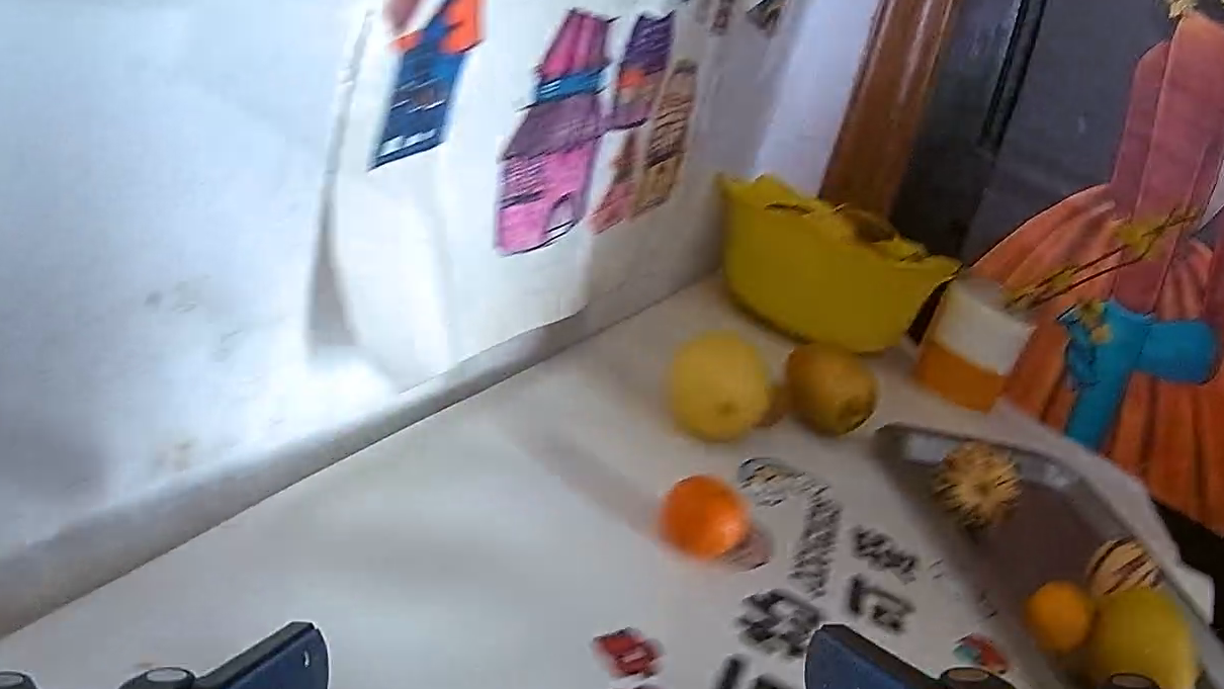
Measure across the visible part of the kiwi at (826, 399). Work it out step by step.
Real size ≈ 5.0 cm
Edge pixels: (817, 433), (840, 350)
Apparent size = √((840 − 817)² + (433 − 350)²) = 86 px
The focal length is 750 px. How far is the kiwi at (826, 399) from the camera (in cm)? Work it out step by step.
Depth = focal length × real size / apparent size = 750 × 5.0 / 86 = 43.6 cm
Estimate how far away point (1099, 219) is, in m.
0.714
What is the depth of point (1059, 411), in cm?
82.3
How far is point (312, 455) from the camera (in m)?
0.254
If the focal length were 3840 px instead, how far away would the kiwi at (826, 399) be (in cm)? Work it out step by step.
Depth = focal length × real size / apparent size = 3840 × 5.0 / 86 = 223.3 cm
